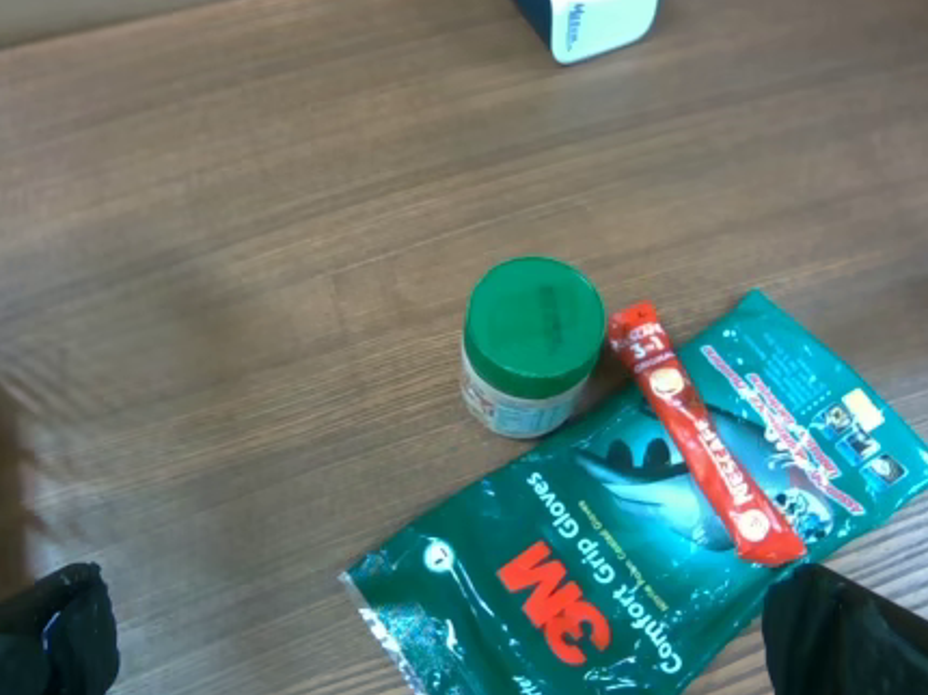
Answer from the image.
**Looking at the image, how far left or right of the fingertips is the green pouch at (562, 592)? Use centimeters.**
5.4 centimeters to the right

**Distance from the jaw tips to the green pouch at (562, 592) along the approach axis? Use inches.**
7.1 inches

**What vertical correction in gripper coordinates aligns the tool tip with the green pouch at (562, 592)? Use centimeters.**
17.8 centimeters down

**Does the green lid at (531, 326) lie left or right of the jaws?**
right

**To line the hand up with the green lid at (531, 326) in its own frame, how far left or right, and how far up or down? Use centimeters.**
3.8 centimeters to the right, then 6.0 centimeters down

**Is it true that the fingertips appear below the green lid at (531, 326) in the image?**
yes

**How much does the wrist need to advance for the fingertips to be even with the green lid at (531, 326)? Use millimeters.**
226 millimeters

